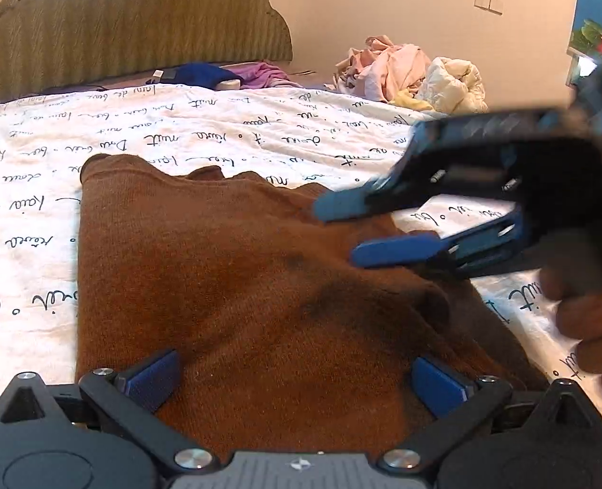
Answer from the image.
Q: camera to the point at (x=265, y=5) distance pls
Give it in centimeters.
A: Estimated at 161.1 cm.
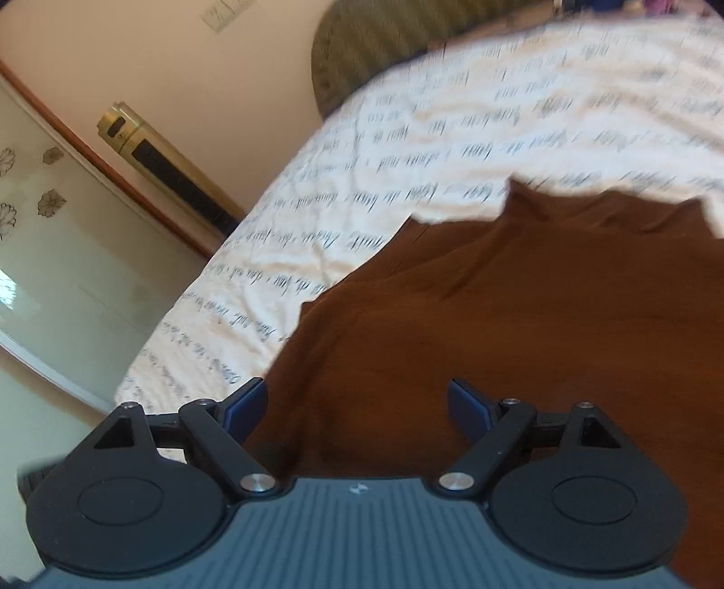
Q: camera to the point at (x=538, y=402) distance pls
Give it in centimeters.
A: Estimated at 15.8 cm.
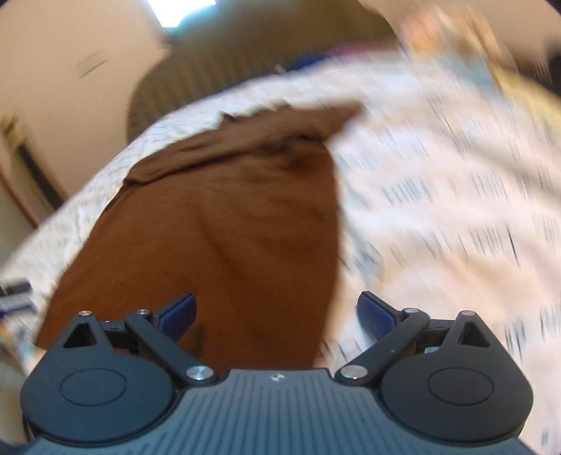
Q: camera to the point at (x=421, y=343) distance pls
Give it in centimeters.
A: Estimated at 7.9 cm.
